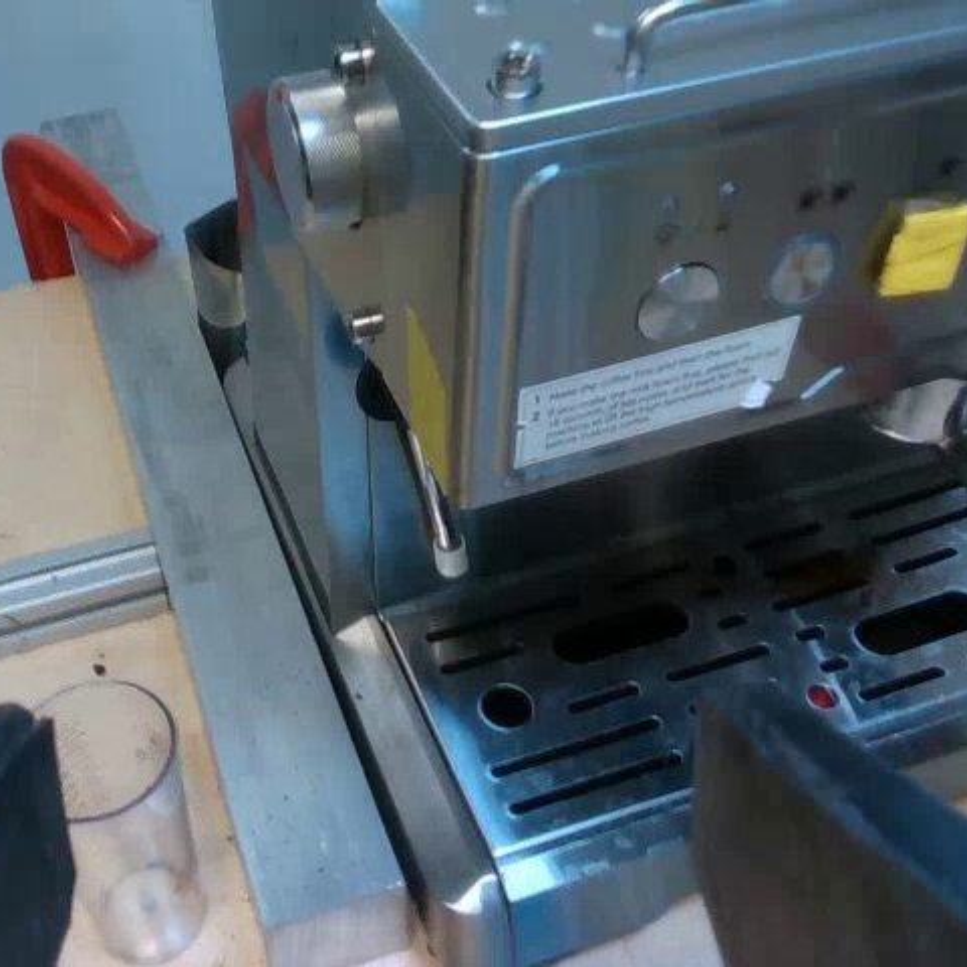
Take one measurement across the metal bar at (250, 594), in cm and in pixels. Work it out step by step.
Real size ~ 5.0 cm
Edges: (175, 615), (294, 583)
Apparent size = sqrt((294 - 175)**2 + (615 - 583)**2) = 123 px
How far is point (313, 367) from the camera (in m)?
0.41
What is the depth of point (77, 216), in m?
0.68
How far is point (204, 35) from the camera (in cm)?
113.7
